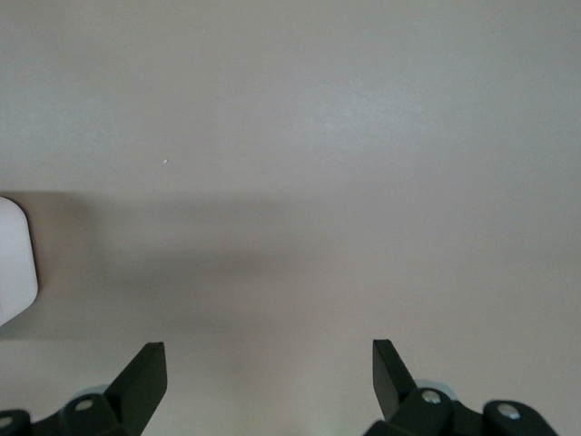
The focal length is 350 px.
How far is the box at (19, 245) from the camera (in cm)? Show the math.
Actual size ≈ 17.0 cm
Endpoints: (19, 206), (19, 313)
Apparent size = 313 − 206 = 107 px
Distance = focal length × actual size ÷ apparent size = 350 × 17.0 ÷ 107 = 55.6 cm
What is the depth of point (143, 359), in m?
0.131
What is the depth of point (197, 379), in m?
0.624
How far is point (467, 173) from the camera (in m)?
0.543
